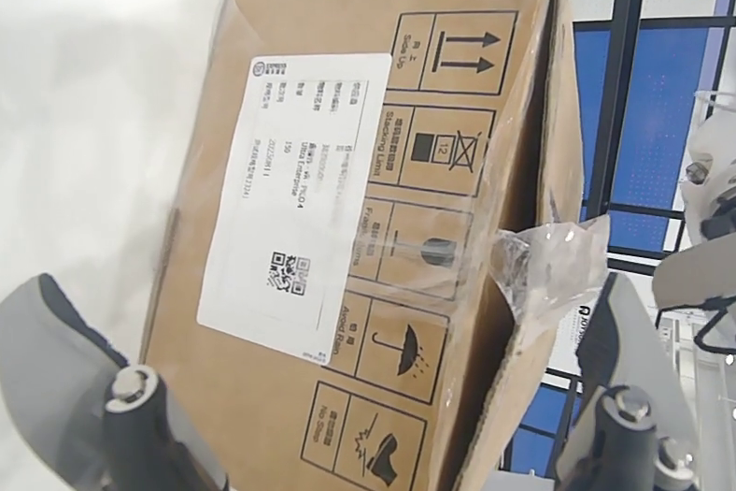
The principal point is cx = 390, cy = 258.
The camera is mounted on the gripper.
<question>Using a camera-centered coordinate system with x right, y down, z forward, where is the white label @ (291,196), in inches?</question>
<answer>-1.6, -1.1, 7.5</answer>
